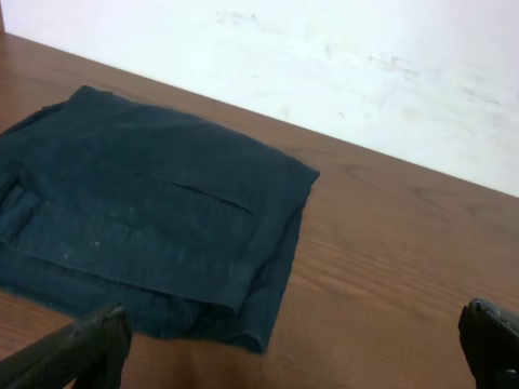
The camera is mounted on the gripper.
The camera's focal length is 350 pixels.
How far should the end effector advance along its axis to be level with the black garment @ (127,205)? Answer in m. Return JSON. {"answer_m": 0.168}
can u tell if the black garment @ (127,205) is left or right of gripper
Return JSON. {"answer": "left"}
